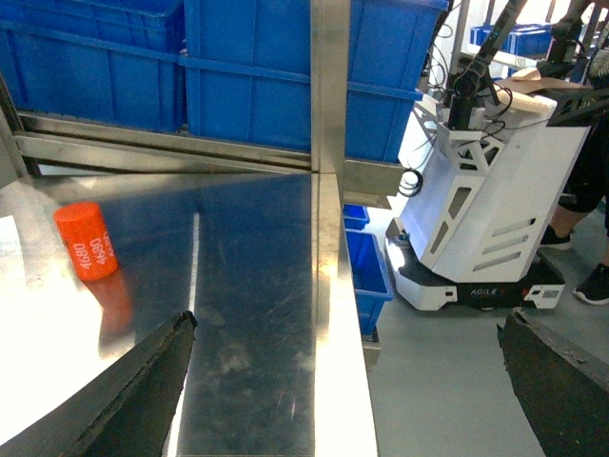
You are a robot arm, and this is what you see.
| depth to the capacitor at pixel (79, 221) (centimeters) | 41.8 |
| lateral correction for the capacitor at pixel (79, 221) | left |
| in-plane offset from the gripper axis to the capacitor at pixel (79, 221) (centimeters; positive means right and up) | [-26.8, -12.4] |
